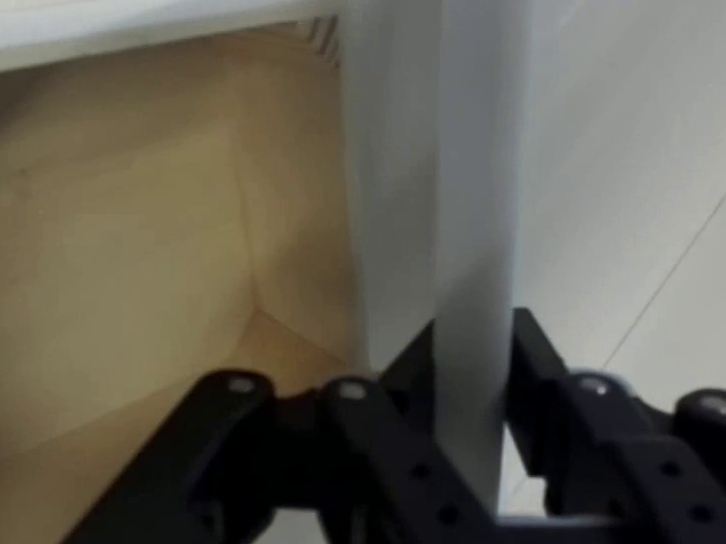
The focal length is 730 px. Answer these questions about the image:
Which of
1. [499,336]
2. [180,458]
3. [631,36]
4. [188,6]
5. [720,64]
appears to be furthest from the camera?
[720,64]

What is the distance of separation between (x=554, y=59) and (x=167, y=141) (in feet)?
0.653

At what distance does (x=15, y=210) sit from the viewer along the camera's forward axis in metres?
0.202

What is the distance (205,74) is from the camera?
0.227m

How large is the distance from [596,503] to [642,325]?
0.407 meters

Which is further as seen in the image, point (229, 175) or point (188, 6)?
point (229, 175)

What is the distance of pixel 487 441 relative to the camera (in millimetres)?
104

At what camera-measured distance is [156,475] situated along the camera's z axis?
0.100 m

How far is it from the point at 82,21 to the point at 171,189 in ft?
0.241

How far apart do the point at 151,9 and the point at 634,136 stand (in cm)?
30.7

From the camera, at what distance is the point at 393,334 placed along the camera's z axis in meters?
0.330

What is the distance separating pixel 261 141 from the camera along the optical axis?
0.778 ft

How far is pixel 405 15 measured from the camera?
0.276 m

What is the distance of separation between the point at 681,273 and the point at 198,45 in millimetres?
385

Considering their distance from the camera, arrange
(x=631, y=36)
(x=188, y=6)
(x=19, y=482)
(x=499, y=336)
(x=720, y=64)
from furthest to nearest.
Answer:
(x=720, y=64) > (x=631, y=36) > (x=19, y=482) > (x=188, y=6) > (x=499, y=336)

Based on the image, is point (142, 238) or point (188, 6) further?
point (142, 238)

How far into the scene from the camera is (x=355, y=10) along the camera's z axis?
10.23 inches

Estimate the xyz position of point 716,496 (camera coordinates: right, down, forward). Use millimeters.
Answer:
(44, 28, 93)

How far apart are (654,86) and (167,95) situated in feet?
0.959

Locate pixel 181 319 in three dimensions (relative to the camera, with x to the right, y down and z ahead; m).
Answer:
(-0.063, 0.016, 0.251)

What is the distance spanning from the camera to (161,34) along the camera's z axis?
16.3 centimetres

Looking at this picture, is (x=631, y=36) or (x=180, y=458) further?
(x=631, y=36)

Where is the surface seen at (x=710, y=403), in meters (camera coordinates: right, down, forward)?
(0.057, 0.021, 0.122)
